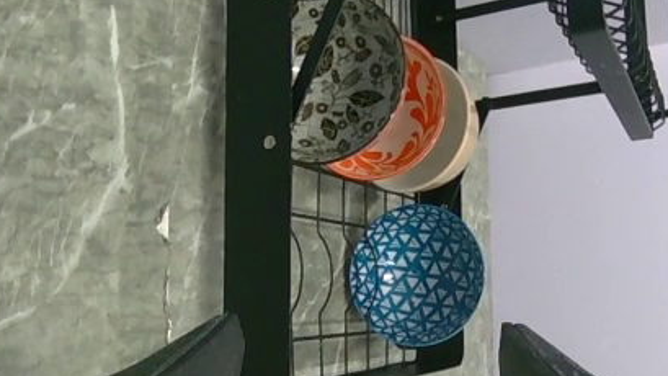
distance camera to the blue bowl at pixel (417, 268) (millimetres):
548
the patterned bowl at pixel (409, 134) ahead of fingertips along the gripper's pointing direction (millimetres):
304
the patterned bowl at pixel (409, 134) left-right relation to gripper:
right
